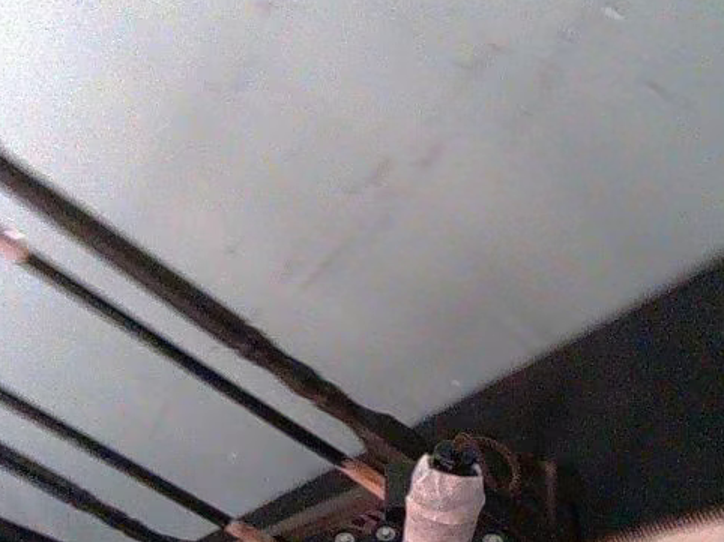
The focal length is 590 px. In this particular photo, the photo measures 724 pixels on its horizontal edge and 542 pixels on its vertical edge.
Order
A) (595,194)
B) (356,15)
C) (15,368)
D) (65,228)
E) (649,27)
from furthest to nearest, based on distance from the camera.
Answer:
(15,368)
(595,194)
(356,15)
(649,27)
(65,228)

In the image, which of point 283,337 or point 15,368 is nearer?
point 283,337

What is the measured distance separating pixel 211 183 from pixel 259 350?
19.7 centimetres

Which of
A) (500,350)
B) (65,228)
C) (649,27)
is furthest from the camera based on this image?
(500,350)

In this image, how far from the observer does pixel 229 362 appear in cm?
53.3

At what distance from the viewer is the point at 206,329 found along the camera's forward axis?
23.5 cm

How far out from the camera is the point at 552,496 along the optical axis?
30.7 cm

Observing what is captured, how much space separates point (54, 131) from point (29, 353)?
0.298 meters

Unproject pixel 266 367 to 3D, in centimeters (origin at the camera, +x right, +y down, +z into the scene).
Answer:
(-3.9, 3.9, 24.3)

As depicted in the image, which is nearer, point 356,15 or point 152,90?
point 356,15

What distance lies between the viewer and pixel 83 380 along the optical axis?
616 millimetres

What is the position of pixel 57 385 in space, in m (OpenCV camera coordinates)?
(-0.323, 0.122, 0.635)

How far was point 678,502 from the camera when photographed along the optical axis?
270mm

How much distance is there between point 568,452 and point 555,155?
17.7cm

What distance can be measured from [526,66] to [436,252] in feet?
0.448

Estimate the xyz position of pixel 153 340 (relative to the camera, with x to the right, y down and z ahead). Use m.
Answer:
(-0.082, 0.028, 0.237)

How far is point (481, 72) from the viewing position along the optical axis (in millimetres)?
312

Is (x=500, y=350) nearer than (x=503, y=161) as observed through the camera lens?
No

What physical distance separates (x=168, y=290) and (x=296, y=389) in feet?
0.214

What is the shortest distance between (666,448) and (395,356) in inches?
8.84

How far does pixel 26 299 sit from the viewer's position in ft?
1.780

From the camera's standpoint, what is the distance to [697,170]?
316mm

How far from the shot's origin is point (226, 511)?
0.748m
